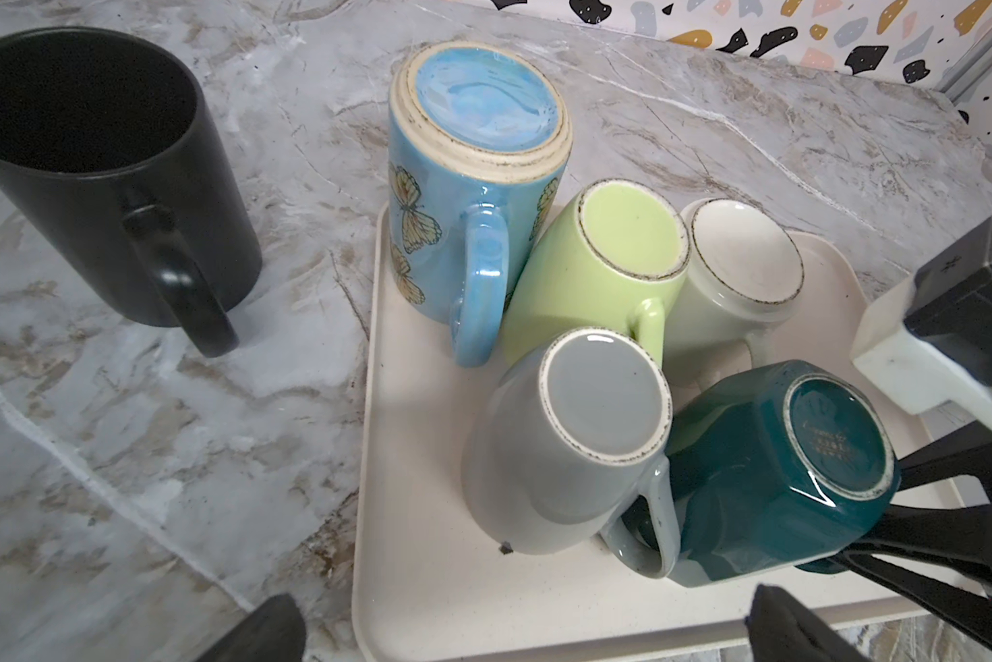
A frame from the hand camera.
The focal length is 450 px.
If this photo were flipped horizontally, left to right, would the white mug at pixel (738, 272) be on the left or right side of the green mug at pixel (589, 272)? Left.
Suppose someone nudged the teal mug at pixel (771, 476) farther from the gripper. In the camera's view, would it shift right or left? Right.
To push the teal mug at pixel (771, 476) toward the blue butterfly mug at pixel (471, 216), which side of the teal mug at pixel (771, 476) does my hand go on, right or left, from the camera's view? Right.
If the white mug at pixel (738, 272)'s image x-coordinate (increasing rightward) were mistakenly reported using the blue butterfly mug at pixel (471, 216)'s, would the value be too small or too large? Too small.
